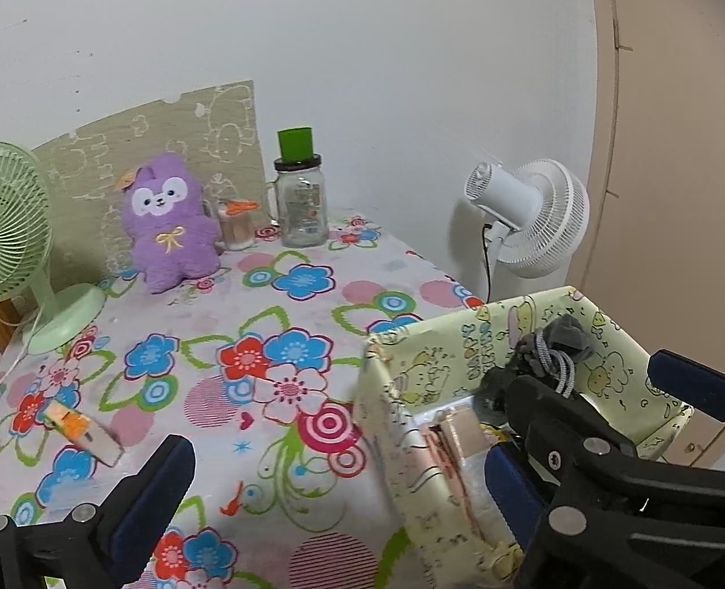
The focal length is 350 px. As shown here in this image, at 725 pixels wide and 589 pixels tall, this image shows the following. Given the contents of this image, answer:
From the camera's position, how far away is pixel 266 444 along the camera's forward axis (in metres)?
0.26

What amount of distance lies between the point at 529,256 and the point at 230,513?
0.71 meters

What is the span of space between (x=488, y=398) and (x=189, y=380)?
0.923 feet

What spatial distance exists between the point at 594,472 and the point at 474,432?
0.516 feet

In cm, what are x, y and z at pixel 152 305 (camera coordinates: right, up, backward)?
(-29.9, -0.8, -44.4)

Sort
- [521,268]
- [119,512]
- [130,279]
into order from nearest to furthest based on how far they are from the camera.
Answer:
1. [119,512]
2. [130,279]
3. [521,268]

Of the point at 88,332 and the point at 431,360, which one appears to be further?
the point at 88,332

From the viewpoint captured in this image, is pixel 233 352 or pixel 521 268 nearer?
pixel 233 352

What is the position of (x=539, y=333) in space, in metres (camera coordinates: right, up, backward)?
(0.134, -0.026, -0.243)

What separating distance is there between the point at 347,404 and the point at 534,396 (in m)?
0.22

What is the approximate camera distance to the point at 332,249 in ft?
1.80

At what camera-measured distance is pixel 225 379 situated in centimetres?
32.2

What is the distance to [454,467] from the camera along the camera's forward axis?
187 millimetres

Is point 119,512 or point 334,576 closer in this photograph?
point 119,512

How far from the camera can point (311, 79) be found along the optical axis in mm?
559

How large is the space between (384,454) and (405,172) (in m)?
0.66

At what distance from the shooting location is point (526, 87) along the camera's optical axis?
759 mm

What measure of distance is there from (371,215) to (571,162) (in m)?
0.76

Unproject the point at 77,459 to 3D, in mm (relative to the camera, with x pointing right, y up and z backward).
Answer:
(-270, -149, -227)

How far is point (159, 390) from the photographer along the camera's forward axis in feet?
1.01

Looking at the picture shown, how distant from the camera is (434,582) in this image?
0.14 m

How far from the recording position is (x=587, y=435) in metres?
0.07

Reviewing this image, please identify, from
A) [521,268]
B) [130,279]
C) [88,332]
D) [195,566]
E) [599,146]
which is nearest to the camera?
[195,566]
